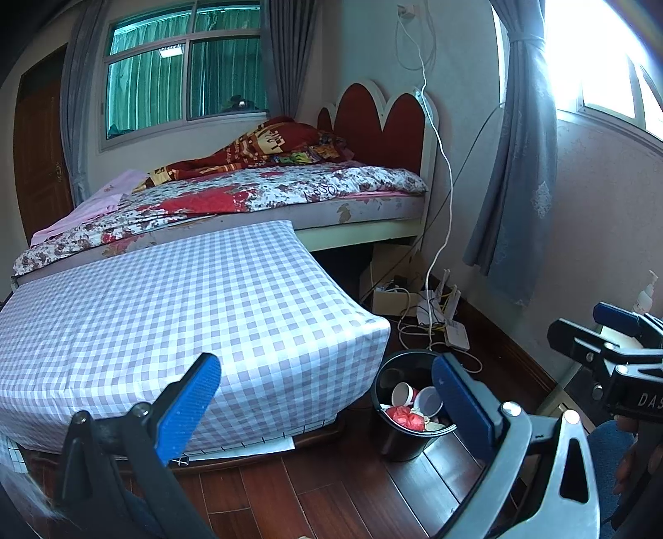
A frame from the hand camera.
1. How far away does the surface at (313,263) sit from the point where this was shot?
53.8 cm
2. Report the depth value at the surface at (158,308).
40.5 cm
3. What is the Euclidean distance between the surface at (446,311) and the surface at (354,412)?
60.5 cm
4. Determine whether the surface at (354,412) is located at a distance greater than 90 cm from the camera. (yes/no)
no
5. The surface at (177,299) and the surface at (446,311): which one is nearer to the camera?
the surface at (177,299)
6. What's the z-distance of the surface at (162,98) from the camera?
141.7 cm
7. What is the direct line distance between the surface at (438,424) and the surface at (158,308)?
65.1 cm
